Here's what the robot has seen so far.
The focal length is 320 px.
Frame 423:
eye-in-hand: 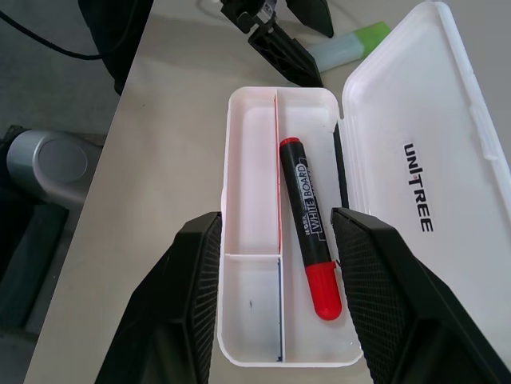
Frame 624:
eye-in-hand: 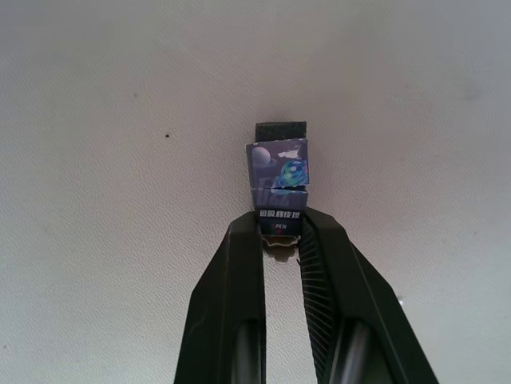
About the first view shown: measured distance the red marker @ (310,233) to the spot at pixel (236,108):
11.4 cm
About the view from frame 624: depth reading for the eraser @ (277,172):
8.7 cm
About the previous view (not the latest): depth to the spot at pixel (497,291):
13.0 cm
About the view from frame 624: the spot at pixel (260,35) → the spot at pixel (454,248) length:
10.2 cm
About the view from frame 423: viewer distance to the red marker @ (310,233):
20.3 cm
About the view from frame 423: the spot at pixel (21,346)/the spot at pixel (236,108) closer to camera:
the spot at pixel (236,108)
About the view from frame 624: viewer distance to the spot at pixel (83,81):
9.8 cm
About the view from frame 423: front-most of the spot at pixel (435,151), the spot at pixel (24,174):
the spot at pixel (435,151)
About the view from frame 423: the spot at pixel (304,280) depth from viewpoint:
20.6 cm
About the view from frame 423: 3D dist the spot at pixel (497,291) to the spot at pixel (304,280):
10.4 cm
